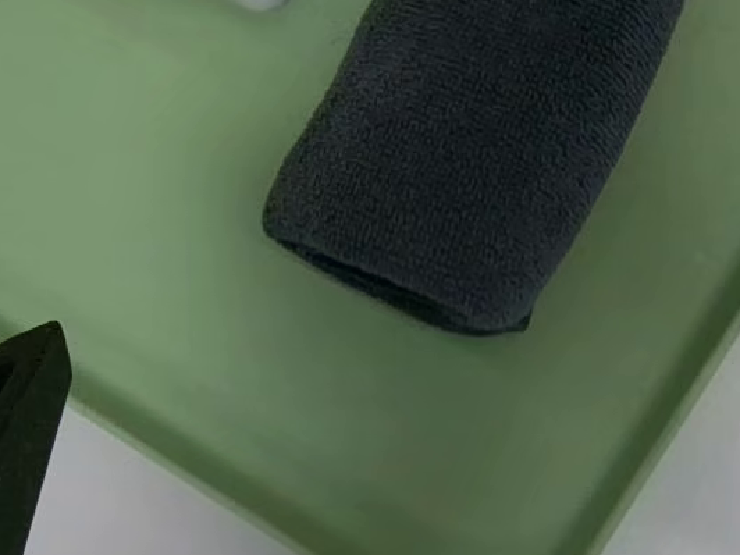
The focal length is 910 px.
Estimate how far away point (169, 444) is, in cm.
25.3
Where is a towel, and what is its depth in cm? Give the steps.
Position in the image: (490, 95)
Opposite edges: (371, 1), (627, 139)
Apparent span = sqrt((627 - 371)^2 + (139 - 1)^2) = 291 px
Actual span: about 6.2 cm
Distance from the camera = focal length * actual span / apparent span = 910 * 6.2 / 291 = 19.4 cm
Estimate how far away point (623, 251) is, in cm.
22.4
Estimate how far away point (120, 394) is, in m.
0.255
